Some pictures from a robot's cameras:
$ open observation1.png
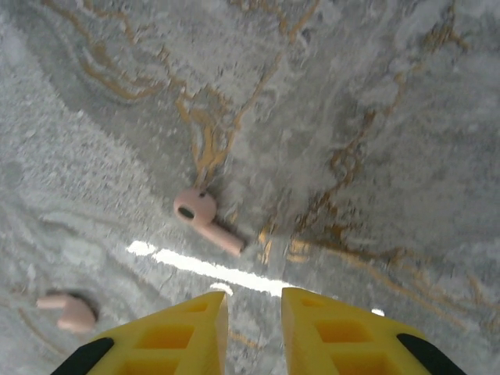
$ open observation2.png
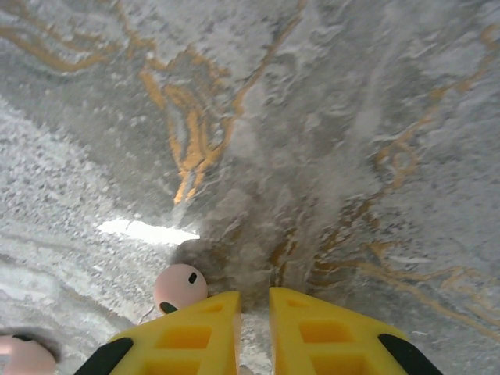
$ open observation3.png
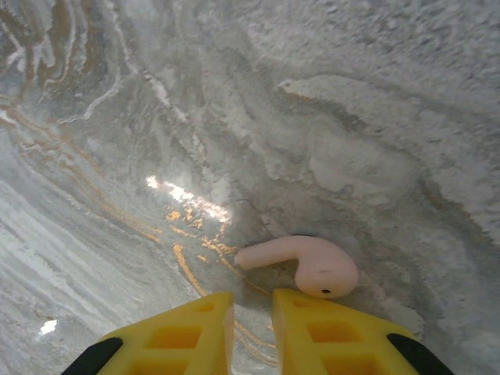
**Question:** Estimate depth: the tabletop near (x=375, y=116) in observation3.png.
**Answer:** 2.7 inches

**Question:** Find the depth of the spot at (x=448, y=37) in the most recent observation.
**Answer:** 2.4 inches

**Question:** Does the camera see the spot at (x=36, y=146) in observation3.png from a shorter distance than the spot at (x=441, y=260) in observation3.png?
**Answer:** no

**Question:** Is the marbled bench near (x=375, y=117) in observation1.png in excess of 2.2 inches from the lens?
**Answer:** yes

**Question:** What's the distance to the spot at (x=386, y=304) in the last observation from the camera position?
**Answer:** 3.2 inches

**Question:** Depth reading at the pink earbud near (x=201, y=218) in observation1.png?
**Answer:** 4.2 inches

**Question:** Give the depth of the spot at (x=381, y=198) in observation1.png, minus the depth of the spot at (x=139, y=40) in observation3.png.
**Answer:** 0.9 inches

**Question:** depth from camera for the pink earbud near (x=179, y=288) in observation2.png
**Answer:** 3.4 inches

